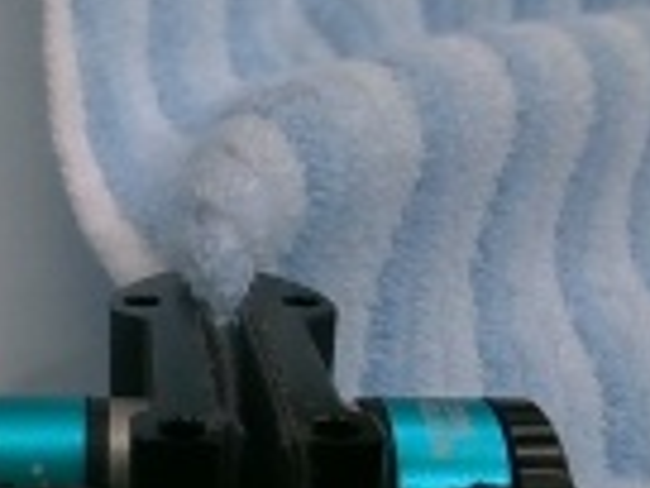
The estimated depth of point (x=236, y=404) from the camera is 93 millimetres.
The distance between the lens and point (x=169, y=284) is 112 millimetres.
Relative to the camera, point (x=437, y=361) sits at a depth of 134 millimetres.
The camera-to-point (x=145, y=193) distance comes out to 129 millimetres.
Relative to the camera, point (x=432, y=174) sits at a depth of 144 millimetres.
